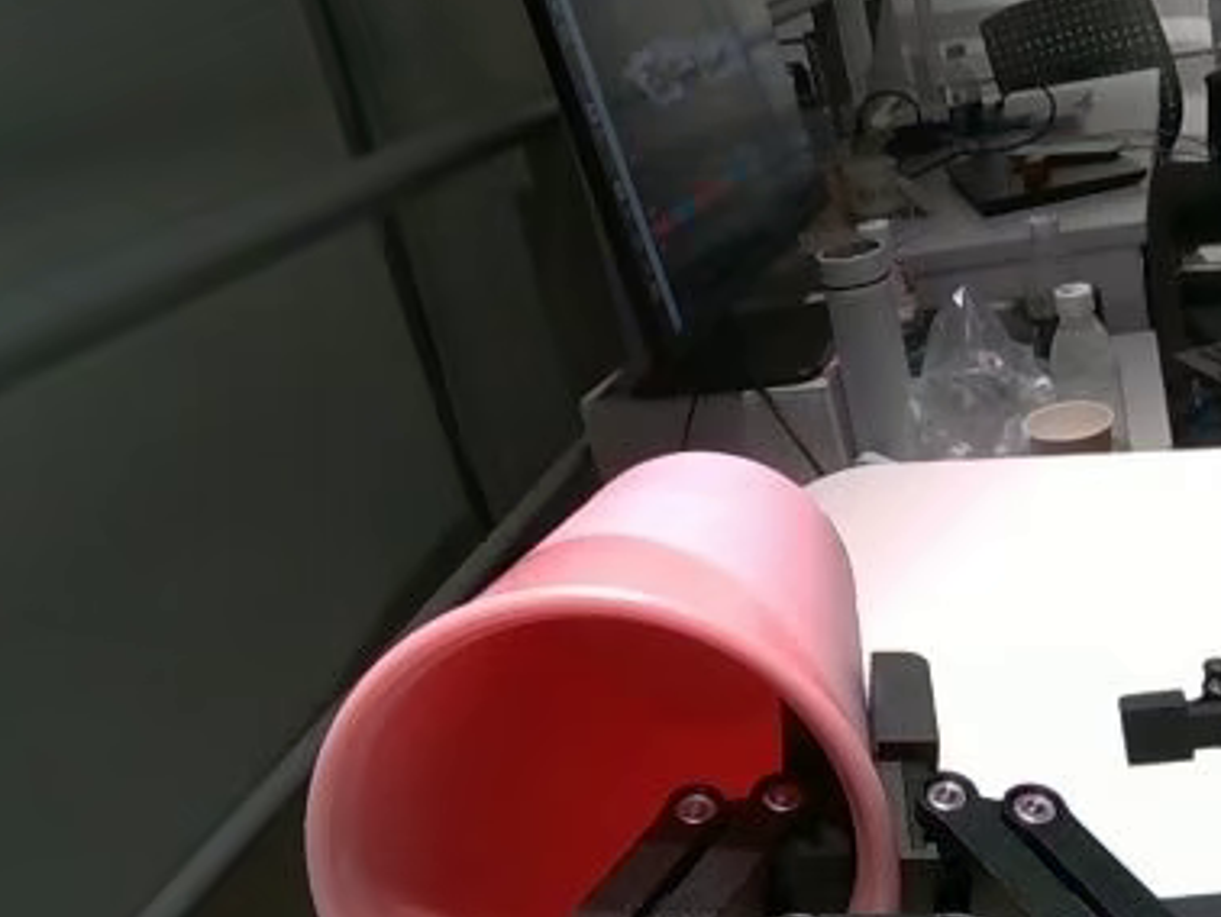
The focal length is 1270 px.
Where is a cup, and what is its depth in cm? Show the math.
Location: (1067, 424)
Endpoints: (1025, 427), (1112, 427)
Size in the image = 1112 - 1025 = 87 px
Real size ≈ 7.0 cm
Distance from the camera = focal length * real size / size in the image = 1270 * 7.0 / 87 = 102.2 cm
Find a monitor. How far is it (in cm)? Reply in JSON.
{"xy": [650, 14], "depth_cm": 112.9}
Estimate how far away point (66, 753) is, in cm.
87.4
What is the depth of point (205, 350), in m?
1.047
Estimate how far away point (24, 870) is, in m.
0.832
